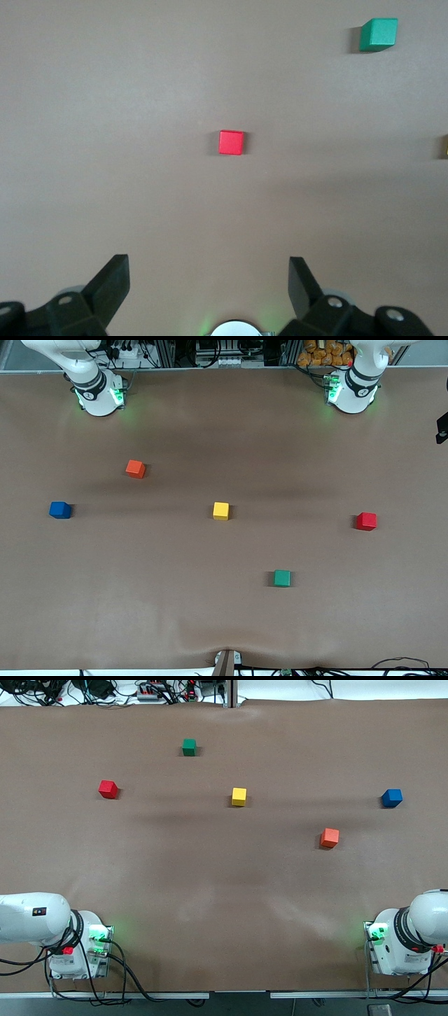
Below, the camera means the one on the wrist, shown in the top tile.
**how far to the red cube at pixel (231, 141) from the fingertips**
Around 0.446 meters

